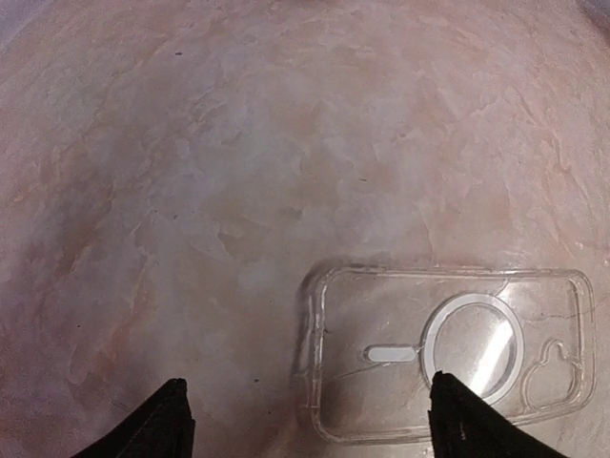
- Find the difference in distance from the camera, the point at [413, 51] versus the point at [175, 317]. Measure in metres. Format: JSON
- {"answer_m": 0.059}
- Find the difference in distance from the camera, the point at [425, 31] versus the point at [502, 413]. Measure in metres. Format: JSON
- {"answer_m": 0.082}
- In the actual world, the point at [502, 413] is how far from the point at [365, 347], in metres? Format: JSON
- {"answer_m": 0.080}
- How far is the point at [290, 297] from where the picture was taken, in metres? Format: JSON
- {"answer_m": 0.144}
